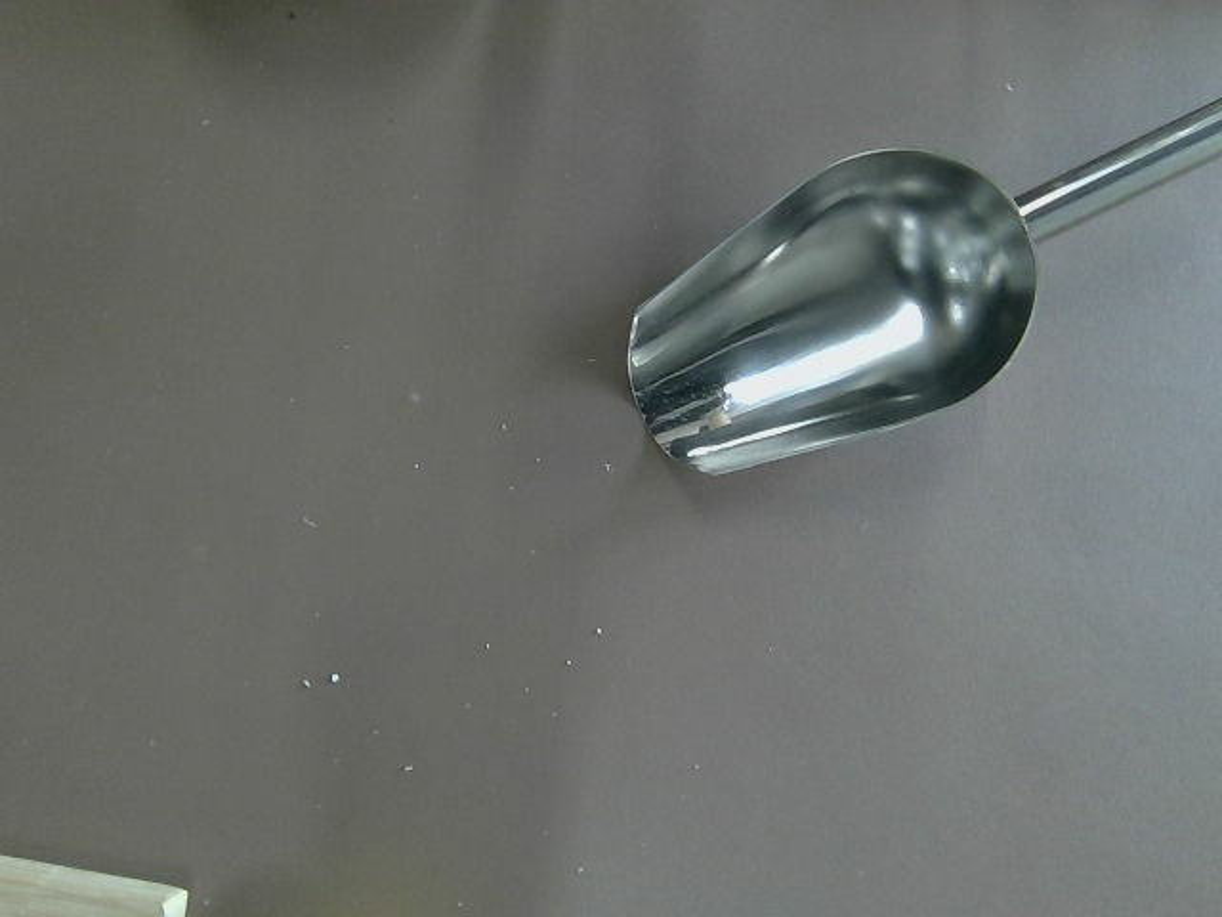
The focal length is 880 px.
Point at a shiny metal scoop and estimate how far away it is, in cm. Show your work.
Position in the image: (841, 306)
Opposite edges: (889, 150), (980, 387)
Size in the image = sqrt((980 - 889)^2 + (387 - 150)^2) = 254 px
True size ≈ 9.0 cm
Depth = focal length * true size / size in the image = 880 * 9.0 / 254 = 31.2 cm
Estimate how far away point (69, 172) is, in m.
0.367
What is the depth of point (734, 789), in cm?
32.7
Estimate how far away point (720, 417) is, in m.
0.330
